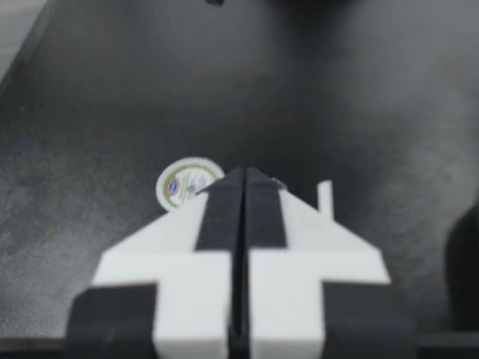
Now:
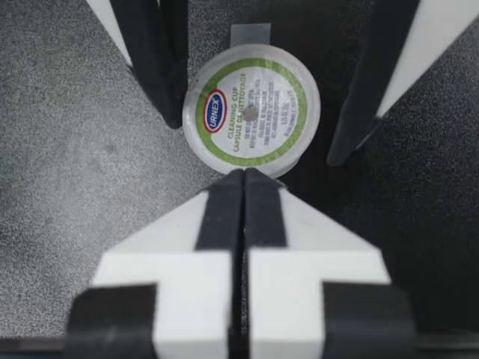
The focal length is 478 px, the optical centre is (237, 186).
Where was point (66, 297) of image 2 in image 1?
[69, 294]
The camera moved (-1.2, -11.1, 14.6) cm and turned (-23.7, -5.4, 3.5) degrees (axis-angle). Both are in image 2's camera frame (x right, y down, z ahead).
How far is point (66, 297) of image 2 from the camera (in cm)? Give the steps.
Same point in image 1: (69, 294)
Lens distortion: small
Without the rotation = (69, 294) rotated by (23.7, 5.4, -3.5) degrees = (121, 102)
Disparity in y = 102 - 297 = -195 px
Pixels from centre = 102 - 186 = -84 px
Depth = (focal length * move down - pixels from centre * move ahead) / disparity = (478 * (-11.1) - (-84) * 14.6) / (-195) = (-5305.8 - (-1226.4)) / (-195) = -4079.4 / (-195) = 20.9 cm
